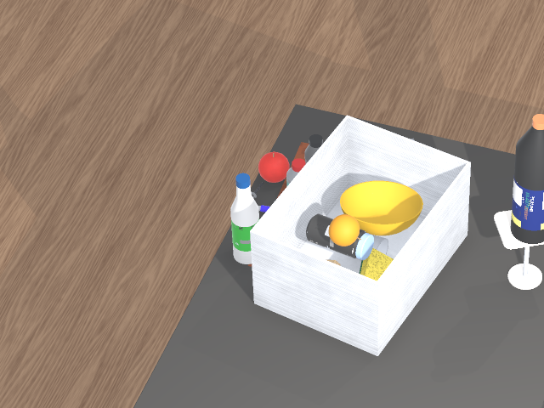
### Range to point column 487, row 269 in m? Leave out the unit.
4.59

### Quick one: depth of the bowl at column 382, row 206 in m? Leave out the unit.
4.61

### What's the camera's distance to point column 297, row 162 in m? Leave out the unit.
4.68

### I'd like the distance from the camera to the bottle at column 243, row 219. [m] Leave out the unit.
4.53

